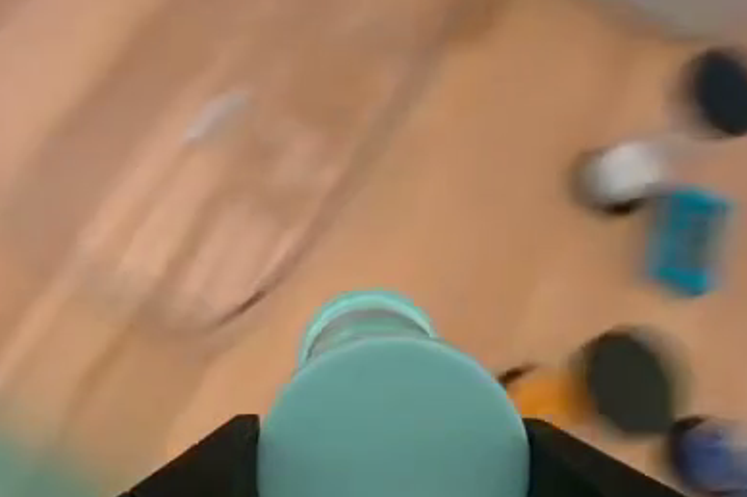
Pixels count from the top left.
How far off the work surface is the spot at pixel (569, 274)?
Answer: around 0.0 centimeters
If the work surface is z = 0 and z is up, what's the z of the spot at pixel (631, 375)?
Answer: around 9.8 centimeters
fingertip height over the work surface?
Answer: around 21.5 centimeters
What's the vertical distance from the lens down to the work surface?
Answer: around 32.3 centimeters
